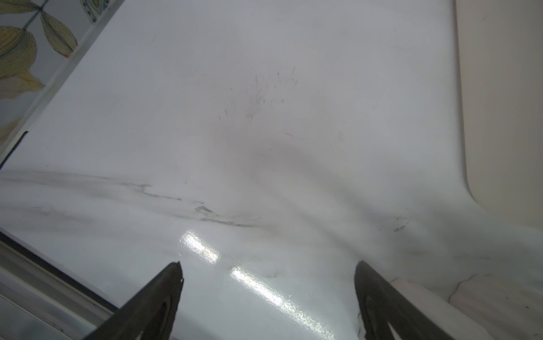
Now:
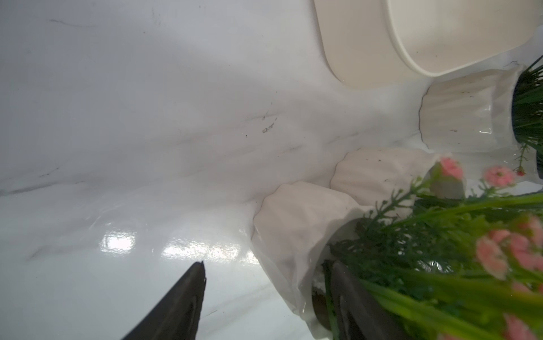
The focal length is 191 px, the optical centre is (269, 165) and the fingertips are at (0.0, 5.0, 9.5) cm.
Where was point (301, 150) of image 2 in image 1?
[426, 256]
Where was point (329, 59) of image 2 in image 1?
[473, 184]
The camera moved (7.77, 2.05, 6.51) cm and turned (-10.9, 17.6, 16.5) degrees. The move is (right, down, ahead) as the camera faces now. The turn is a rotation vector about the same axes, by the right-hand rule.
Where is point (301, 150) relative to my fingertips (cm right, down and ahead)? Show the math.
Same point in image 1: (426, 256)
Lens distortion: small
Without the rotation = (426, 256) rotated by (10.9, -17.6, -16.5) degrees = (351, 174)
Disparity in x = 351 - 301 = 50 px
Pixels from centre = 351 - 269 = 82 px
Depth = (focal length × move right - pixels from centre × move ahead) / disparity = (191 × 7.77 - 82 × 6.51) / 50 = (1484.07 - 533.82) / 50 = 950.25 / 50 = 19.0 cm
Right of the camera = (x - centre x) × depth / focal length = (301 - 269) × 19.0 / 191 = 3.2 cm
Down from the camera = (y - centre y) × depth / focal length = (150 - 165) × 19.0 / 191 = -1.5 cm
Offset = (right, down, depth) - fingertips = (3.2, -1.5, 19.0) - (0.0, 5.0, 9.5) = (3.2, -6.5, 9.5) cm
Between the fingers? no
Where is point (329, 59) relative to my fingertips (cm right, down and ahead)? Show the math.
Same point in image 1: (473, 184)
Lens distortion: small, but non-square pixels can throw off triangulation
Depth by eye ≈ 18.7 cm
Right of the camera ≈ 6.0 cm
Down from the camera ≈ -9.7 cm
Offset = (right, down, depth) - fingertips = (6.0, -9.7, 18.7) - (0.0, 5.0, 9.5) = (6.0, -14.7, 9.2) cm
Between the fingers? no
